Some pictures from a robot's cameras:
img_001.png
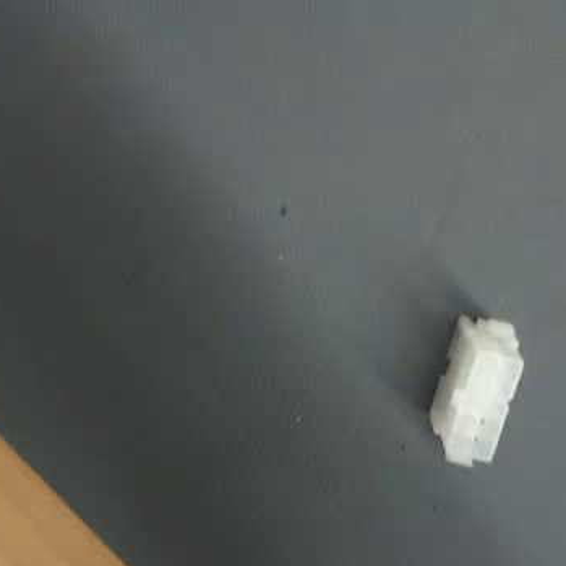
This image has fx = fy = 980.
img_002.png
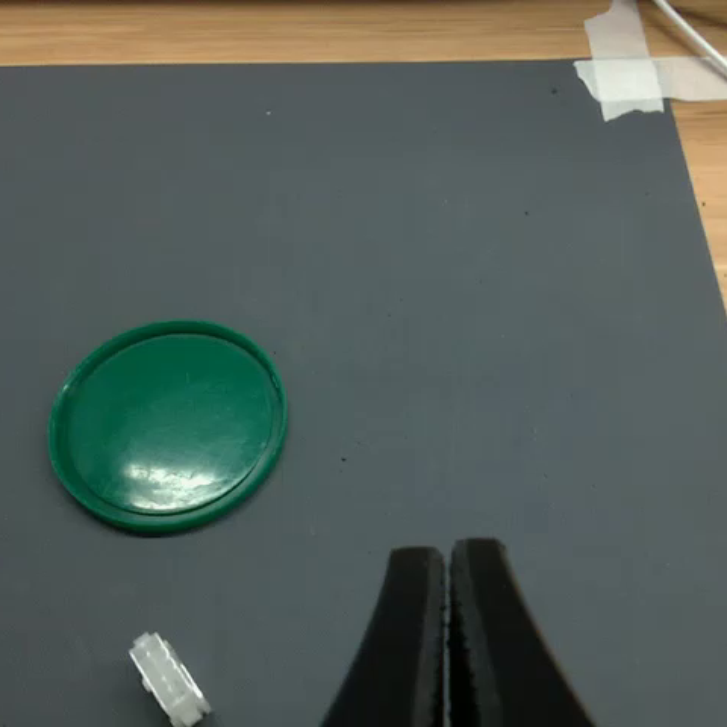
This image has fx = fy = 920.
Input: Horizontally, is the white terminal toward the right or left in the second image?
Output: left
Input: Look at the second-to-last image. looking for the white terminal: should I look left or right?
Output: right
